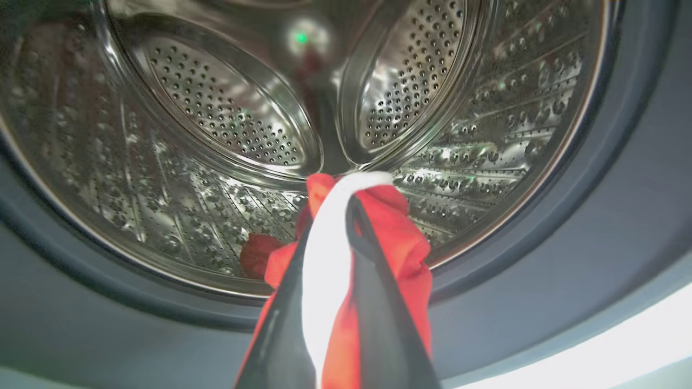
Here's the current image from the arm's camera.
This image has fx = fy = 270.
**If you measured from the camera, would the seal located at column 540, row 308 or the spot at column 277, row 89 be closer? Tell me briefly.**
Looks like the seal located at column 540, row 308.

**If you measured from the camera, would the spot at column 631, row 126 or the spot at column 471, row 315 be closer? Tell me briefly.**
Looks like the spot at column 631, row 126.

**If you measured from the camera, would the spot at column 175, row 324 or the spot at column 619, row 283 be closer? Tell me briefly.**
Looks like the spot at column 619, row 283.

**If you measured from the camera, would the spot at column 614, row 183 or the spot at column 550, row 233 be closer? Tell me briefly.**
Looks like the spot at column 614, row 183.

**Distance between the spot at column 277, row 89 and the seal located at column 540, row 308 please
Tell me briefly.**
That's roughly 16 inches.

**distance the spot at column 175, row 324 and the spot at column 631, row 126
Tell me briefly.**
~12 inches

